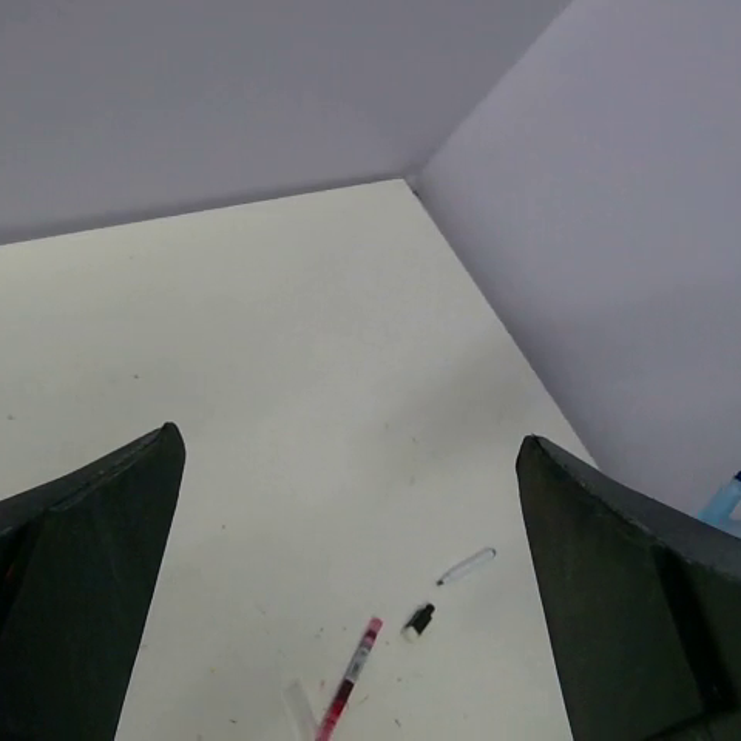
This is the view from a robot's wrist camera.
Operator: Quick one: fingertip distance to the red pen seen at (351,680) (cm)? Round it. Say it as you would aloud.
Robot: Forty-two centimetres
